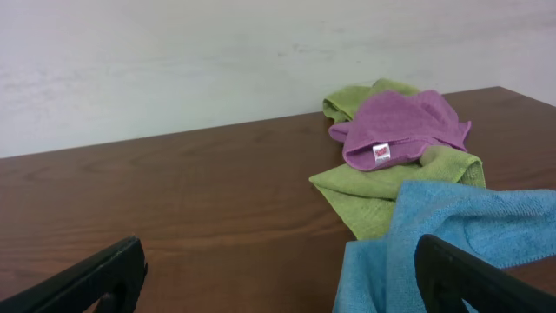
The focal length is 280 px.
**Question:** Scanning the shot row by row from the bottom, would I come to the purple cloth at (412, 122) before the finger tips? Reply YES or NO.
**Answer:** NO.

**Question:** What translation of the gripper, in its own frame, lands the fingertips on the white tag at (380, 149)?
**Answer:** Measured from the fingertips in the gripper frame, the white tag at (380, 149) lies 0.132 m to the right, 0.070 m down and 0.256 m forward.

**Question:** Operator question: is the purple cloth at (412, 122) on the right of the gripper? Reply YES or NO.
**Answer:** YES

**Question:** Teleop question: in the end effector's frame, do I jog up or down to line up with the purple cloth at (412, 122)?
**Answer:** In the gripper's own frame, the vertical direction toward the purple cloth at (412, 122) is down.

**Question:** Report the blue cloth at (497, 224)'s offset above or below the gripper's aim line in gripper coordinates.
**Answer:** The up/down offset of the blue cloth at (497, 224) from the tool axis, in the tool frame, is 0.098 m down.

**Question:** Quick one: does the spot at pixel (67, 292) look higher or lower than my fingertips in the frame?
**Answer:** In the frame, the spot at pixel (67, 292) appears lower than the fingertips.

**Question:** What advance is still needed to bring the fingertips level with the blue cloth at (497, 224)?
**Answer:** 0.142 m more.

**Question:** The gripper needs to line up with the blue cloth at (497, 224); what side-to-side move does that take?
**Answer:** 0.208 m to the right to line up with the blue cloth at (497, 224).

